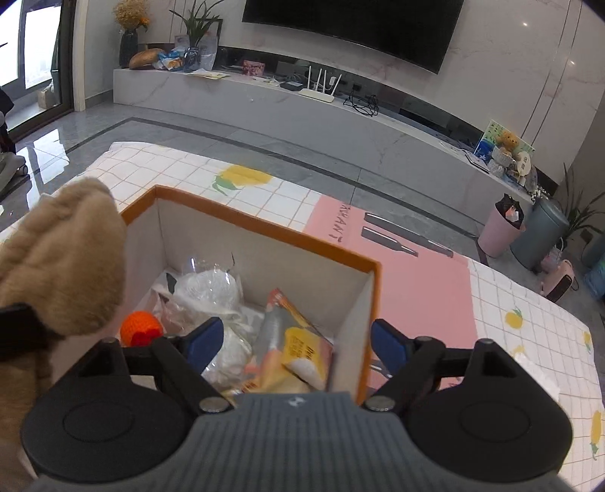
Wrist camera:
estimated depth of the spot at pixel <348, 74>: 1.5m.
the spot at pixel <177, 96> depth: 1.6m.
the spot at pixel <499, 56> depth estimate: 1.0m.
